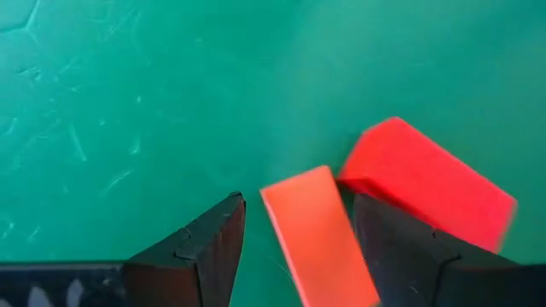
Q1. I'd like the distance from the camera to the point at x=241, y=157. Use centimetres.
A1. around 12.8 cm

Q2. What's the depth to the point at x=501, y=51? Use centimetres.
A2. around 15.8 cm

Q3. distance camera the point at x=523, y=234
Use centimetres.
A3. around 14.5 cm

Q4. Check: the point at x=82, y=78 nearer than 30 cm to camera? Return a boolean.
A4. true

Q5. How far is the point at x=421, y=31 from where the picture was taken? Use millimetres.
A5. around 152 mm

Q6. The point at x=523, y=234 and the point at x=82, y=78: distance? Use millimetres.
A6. around 232 mm

